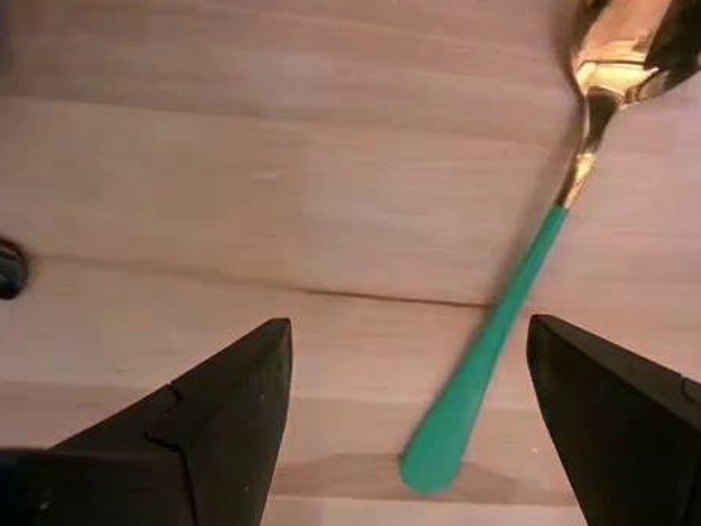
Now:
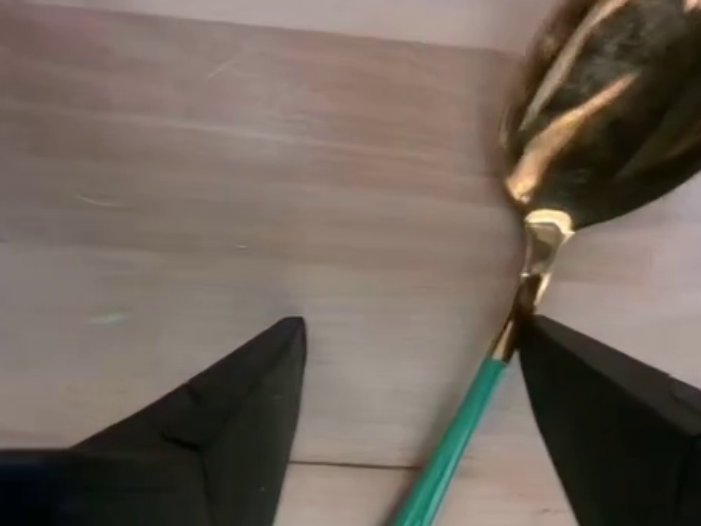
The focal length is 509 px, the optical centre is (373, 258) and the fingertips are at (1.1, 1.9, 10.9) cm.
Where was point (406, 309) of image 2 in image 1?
[490, 171]
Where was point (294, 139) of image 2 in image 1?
[419, 35]
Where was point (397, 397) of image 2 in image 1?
[477, 245]
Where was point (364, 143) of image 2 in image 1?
[469, 39]
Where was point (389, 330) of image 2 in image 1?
[475, 188]
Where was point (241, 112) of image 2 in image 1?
[382, 14]
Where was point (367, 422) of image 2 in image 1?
[453, 266]
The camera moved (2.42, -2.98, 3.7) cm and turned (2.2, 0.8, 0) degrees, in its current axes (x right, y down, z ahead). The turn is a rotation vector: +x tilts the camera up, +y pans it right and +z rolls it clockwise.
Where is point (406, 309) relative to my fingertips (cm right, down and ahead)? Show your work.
Same point in image 1: (490, 171)
Lens distortion: small
With the camera's turn undone = (490, 171) rotated by (-2.2, -0.8, 0) degrees = (482, 191)
Shift in y = 191 − 309 = -118 px
Pixels from centre = 191 − 258 = -67 px
Depth = (focal length × move down − pixels from centre × move ahead) ÷ shift = (509 × (-2.98) − (-67) × 3.7) ÷ (-118) = (-1516.82 − (-247.9)) ÷ (-118) = -1268.92 ÷ (-118) = 10.8 cm
Right of the camera = (x − centre x) × depth ÷ focal length = (406 − 373) × 10.8 ÷ 509 = 0.7 cm
Down from the camera = (y − centre y) × depth ÷ focal length = (309 − 258) × 10.8 ÷ 509 = 1.1 cm
From the fingertips = (right, down, depth) − fingertips = (0.7, 1.1, 10.8) − (1.1, 1.9, 10.9) = (-0.4, -0.8, -0.1) cm
Between the fingers? yes
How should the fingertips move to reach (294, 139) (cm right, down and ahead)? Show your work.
Same point in image 1: (419, 35)
Lens distortion: small
With the camera's turn undone = (419, 35) rotated by (-2.2, -0.8, 0) degrees = (411, 58)
Shift in x = 411 − 294 = 117 px
Pixels from centre = 411 − 373 = 38 px
Depth = (focal length × move right − pixels from centre × move ahead) ÷ shift = (509 × 2.42 − 38 × 3.7) ÷ 117 = (1231.78 − 140.6) ÷ 117 = 1091.18 ÷ 117 = 9.3 cm
Right of the camera = (x − centre x) × depth ÷ focal length = (294 − 373) × 9.3 ÷ 509 = -1.4 cm
Down from the camera = (y − centre y) × depth ÷ focal length = (139 − 258) × 9.3 ÷ 509 = -2.2 cm
From the fingertips = (right, down, depth) − fingertips = (-1.4, -2.2, 9.3) − (1.1, 1.9, 10.9) = (-2.5, -4.1, -1.6) cm
Between the fingers? no
